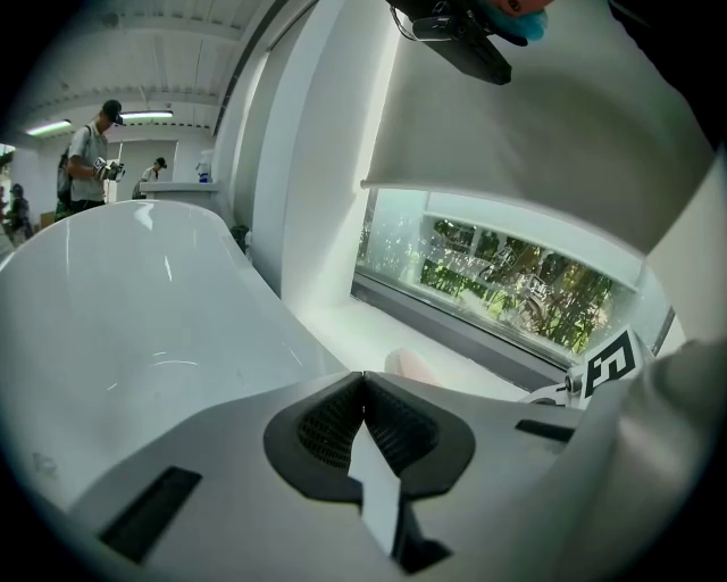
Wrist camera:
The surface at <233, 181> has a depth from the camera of 825 millimeters.
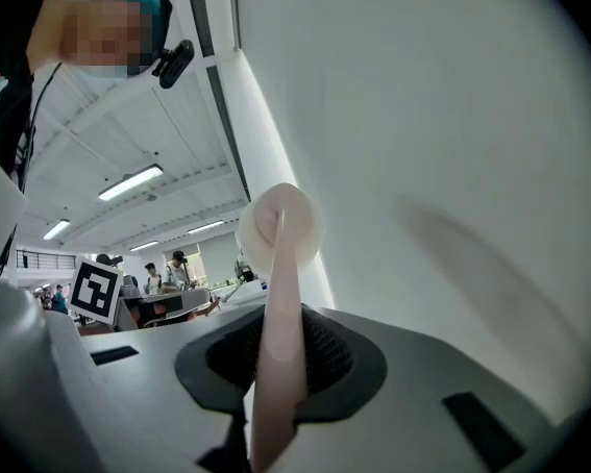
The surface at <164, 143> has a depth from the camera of 1131 millimeters.
